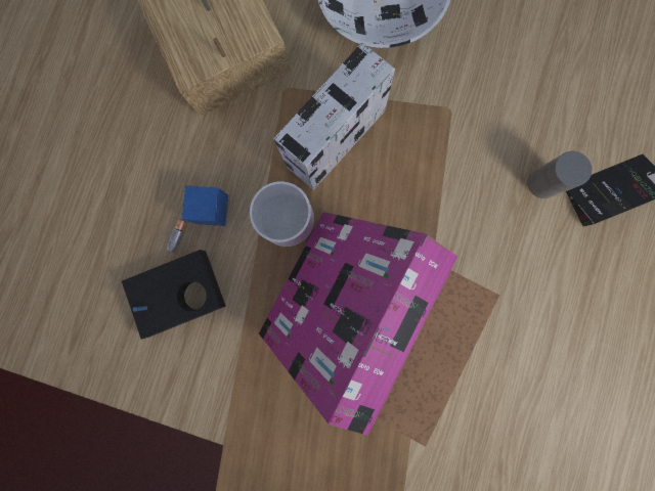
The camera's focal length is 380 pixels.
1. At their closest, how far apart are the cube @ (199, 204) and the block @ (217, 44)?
99 millimeters
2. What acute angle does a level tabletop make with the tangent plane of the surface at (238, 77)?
90°
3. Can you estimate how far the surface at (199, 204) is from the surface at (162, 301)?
120 millimeters
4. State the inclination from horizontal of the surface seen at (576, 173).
0°
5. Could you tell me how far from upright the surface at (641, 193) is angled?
69°
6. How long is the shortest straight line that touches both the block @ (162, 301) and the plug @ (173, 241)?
12 millimeters
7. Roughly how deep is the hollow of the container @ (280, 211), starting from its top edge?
49 millimeters
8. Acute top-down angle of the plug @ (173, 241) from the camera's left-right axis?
71°
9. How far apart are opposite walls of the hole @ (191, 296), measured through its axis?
34 millimeters
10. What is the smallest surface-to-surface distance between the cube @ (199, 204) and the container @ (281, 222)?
41 millimeters
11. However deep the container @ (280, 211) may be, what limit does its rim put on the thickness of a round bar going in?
61 millimeters
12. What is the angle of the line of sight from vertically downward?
6°
